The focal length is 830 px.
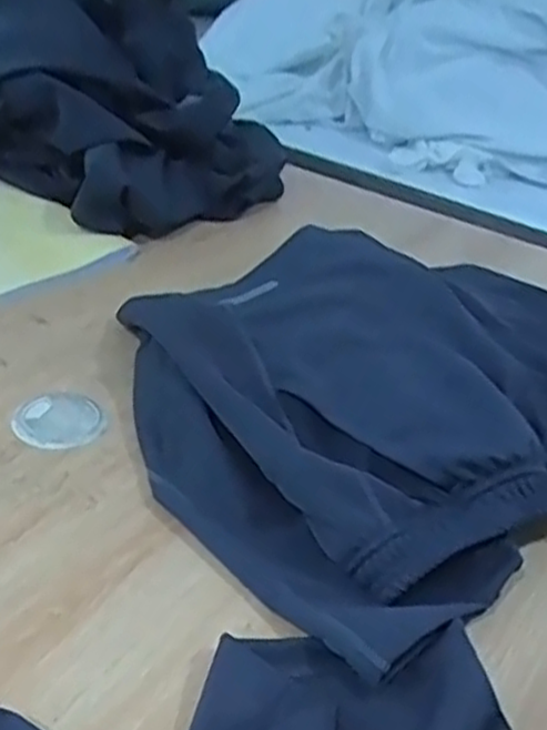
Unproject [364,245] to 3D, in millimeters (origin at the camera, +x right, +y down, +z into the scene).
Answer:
(80, -105, 747)

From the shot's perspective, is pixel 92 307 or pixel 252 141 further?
pixel 252 141

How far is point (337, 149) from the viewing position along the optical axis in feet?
3.981

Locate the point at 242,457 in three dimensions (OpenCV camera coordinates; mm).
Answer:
(-20, 60, 532)

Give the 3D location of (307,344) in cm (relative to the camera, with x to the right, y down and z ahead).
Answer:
(2.5, -1.5, 61.7)

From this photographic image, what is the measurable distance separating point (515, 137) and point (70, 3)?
1.997 feet

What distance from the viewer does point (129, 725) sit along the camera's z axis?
0.398m

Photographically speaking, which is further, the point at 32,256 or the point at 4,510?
the point at 32,256

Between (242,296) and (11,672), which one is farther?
(242,296)

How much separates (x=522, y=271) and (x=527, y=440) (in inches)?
19.12

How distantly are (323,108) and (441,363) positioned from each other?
810 millimetres

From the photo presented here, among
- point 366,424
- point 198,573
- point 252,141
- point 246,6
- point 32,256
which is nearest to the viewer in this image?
point 198,573

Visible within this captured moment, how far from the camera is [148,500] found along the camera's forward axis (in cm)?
53.3

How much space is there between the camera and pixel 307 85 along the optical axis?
1.323 meters

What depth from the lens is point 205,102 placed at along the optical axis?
0.921 metres

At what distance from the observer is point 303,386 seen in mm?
580

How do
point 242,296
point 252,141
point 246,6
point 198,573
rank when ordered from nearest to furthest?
point 198,573
point 242,296
point 252,141
point 246,6

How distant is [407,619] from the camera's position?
17.91 inches

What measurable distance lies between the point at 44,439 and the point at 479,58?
2.825ft

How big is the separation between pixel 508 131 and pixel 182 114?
1.632 ft

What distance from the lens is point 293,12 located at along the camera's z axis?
1431 millimetres

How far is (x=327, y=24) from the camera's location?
53.74 inches
